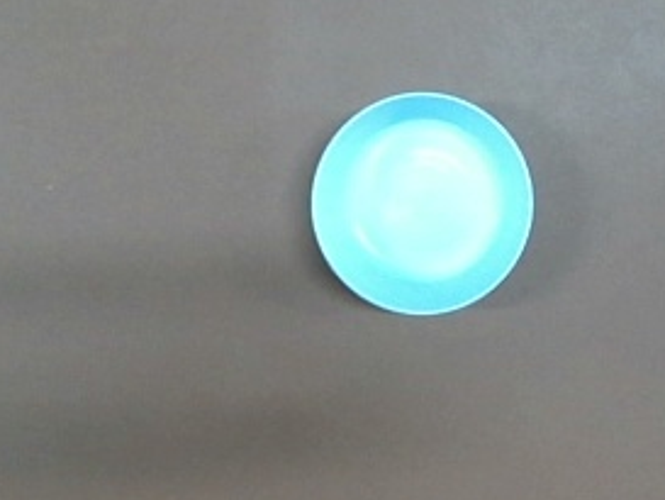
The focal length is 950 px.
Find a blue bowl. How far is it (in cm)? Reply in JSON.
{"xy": [425, 196], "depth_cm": 54.6}
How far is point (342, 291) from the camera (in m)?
0.569
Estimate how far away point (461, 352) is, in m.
0.573
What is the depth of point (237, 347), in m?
0.579
